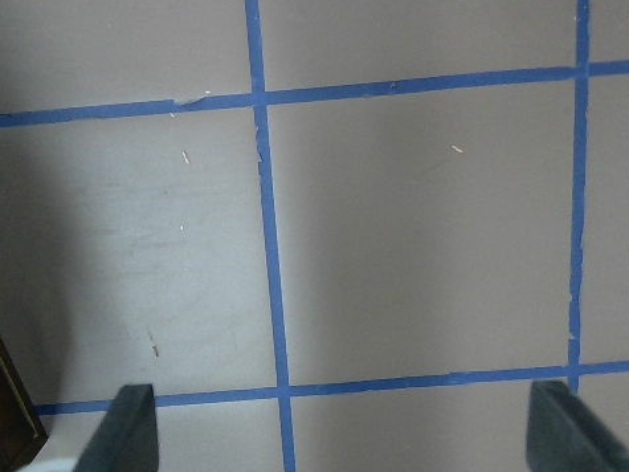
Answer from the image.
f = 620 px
From the lens, point (556, 220) is about 48 cm away.
The z-distance from the camera to point (15, 281) is 48 cm.
From where the picture was taken, point (69, 196) is about 47 cm away.
As far as I can tell, point (518, 208) is 48 cm from the camera.
